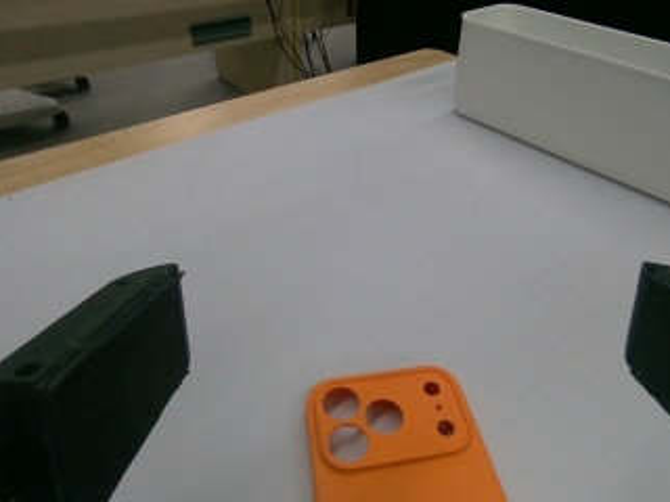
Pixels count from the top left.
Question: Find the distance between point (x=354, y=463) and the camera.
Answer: about 18.8 centimetres

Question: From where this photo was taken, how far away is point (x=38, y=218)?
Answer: about 32.5 centimetres

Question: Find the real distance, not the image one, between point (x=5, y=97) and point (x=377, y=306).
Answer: about 186.5 centimetres

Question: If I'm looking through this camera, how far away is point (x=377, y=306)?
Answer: about 27.2 centimetres

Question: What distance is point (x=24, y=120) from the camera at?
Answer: about 157.6 centimetres

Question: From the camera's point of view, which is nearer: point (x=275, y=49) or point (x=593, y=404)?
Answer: point (x=593, y=404)

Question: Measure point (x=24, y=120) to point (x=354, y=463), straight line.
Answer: about 182.0 centimetres

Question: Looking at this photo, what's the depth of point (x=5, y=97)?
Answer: about 161.8 centimetres

